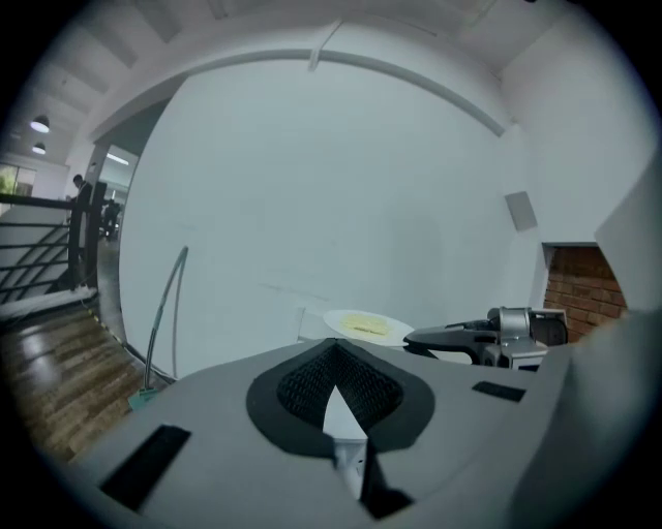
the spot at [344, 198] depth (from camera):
20 inches.
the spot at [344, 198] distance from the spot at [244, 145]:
18 inches.
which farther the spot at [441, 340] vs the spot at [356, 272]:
The spot at [356, 272].
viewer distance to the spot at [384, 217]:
20 inches.
